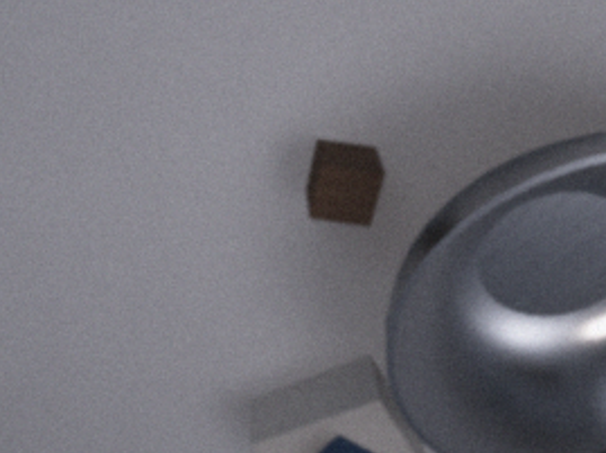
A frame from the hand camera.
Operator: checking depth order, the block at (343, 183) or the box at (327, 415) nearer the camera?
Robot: the block
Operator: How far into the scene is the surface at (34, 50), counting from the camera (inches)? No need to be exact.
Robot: ~11 in
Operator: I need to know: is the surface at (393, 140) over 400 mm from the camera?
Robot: no
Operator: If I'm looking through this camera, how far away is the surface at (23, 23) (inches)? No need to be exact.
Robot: ~11 in
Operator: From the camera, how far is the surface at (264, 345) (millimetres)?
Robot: ~364 mm
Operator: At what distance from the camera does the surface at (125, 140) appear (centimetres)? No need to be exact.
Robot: ~30 cm
